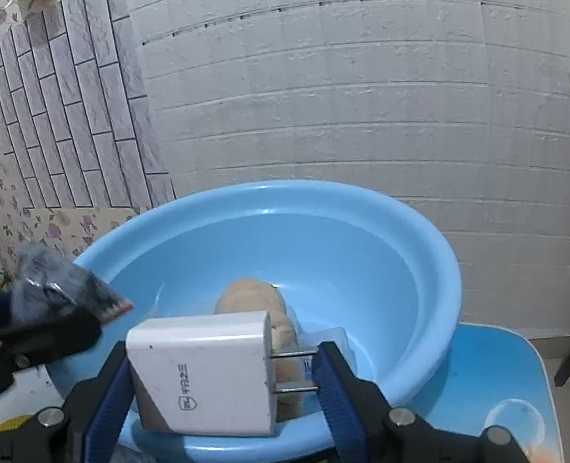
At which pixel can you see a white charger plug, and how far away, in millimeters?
[208,373], 96 millimeters

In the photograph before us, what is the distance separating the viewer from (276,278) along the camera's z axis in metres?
0.314

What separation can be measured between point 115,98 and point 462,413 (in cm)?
85.0

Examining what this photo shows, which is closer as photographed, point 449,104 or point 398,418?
point 398,418

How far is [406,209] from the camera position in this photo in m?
0.241

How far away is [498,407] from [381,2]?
2.006ft

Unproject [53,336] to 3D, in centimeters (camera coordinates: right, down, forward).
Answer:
(-8.9, 4.1, 11.2)

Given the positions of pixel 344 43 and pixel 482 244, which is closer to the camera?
pixel 344 43

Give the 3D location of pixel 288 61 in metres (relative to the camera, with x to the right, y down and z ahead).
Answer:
(0.017, -0.318, 0.611)

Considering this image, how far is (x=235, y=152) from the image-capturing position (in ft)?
2.393

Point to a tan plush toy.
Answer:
(259, 304)

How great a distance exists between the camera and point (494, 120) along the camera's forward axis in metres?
0.564

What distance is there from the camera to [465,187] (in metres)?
0.646

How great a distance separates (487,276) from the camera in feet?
2.380

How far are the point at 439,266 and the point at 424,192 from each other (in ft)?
1.770

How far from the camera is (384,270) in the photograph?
0.814 feet

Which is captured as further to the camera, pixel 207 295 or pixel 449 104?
pixel 449 104

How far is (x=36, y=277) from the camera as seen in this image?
0.403 ft

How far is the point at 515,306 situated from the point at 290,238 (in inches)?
29.33
